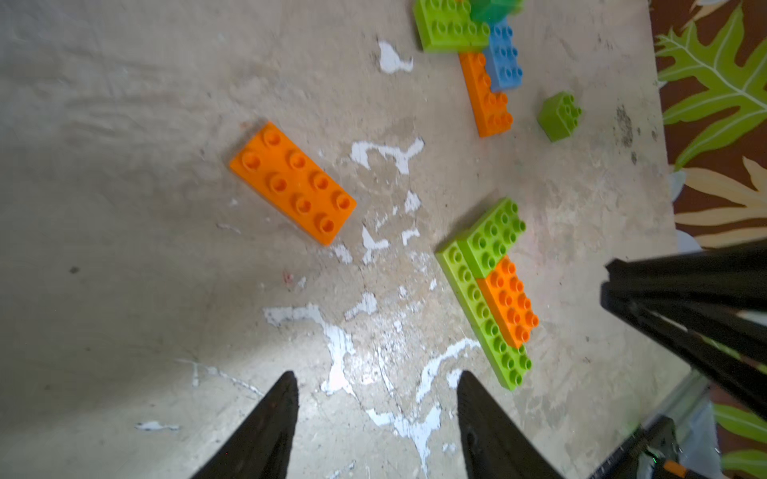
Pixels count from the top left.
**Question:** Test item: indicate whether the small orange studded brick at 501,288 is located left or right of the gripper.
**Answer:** Should be right.

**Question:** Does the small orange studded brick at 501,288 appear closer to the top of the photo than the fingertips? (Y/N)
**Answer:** Y.

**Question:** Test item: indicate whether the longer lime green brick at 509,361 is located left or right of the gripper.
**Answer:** Should be right.

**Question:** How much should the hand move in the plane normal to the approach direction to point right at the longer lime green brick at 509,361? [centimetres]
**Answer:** Move 10.6 centimetres right and 9.6 centimetres down.

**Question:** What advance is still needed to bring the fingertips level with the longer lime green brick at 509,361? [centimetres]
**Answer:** I'd say 8.9 centimetres.

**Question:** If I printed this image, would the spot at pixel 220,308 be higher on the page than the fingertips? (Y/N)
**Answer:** Y.

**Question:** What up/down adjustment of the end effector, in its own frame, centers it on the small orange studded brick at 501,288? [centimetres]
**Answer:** Go 4.0 centimetres down.

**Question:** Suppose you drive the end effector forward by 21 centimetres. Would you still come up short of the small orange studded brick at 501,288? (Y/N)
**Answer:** N

